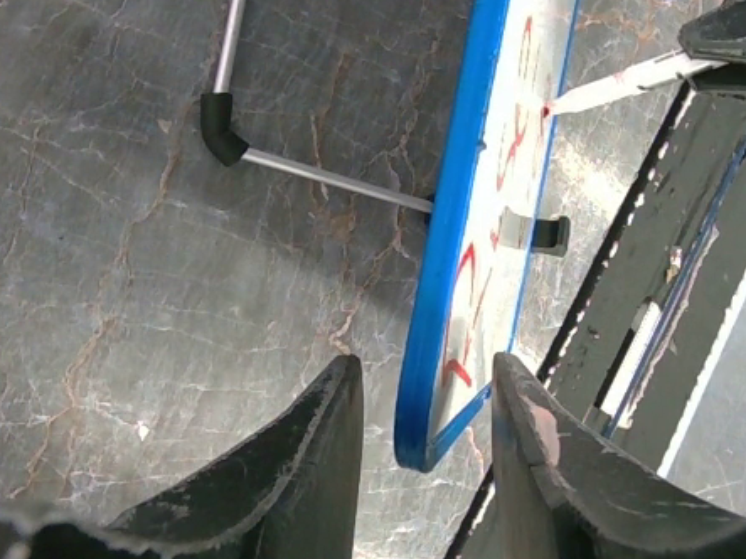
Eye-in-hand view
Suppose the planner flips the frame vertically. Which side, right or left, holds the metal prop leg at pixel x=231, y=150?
left
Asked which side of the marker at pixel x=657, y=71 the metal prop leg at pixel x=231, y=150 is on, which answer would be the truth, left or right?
left
